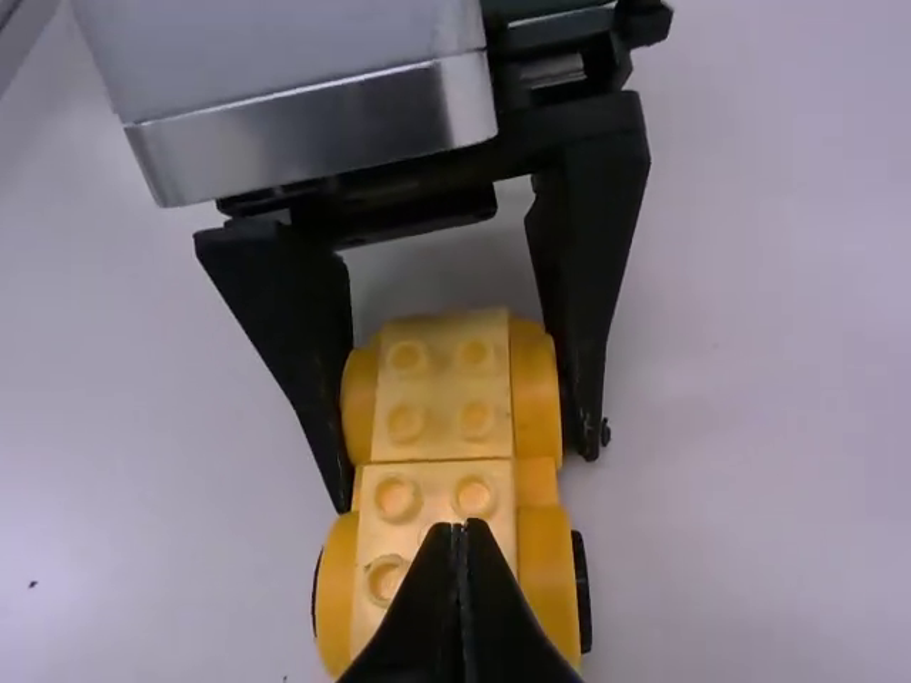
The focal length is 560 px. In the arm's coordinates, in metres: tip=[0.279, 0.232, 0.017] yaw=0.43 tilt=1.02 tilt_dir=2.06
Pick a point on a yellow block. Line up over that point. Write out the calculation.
Yellow block: pixel (406, 497)
Spot straight below the gripper: (486, 601)
Offset right in the image ≈ -0.013 m
Offset up in the image ≈ 0.015 m
Image right, in the arm's axes = (cos(yaw), sin(yaw)) = (cos(0.43), sin(0.43)) = (0.909, 0.417)
Image up, in the arm's axes = (-sin(yaw), cos(yaw)) = (-0.417, 0.909)
Move = offset right × image right + offset up × image up = -0.013 × (0.909, 0.417) + 0.015 × (-0.417, 0.909) = (-0.018, 0.008) m
New position = tip + move = (0.279, 0.232) + (-0.018, 0.008) = (0.261, 0.240) m
Length of the move = √((-0.018)² + 0.008²) = 0.01970 m
Lined up already (within 0.02 m)? 0.01970 < 0.02, so yes
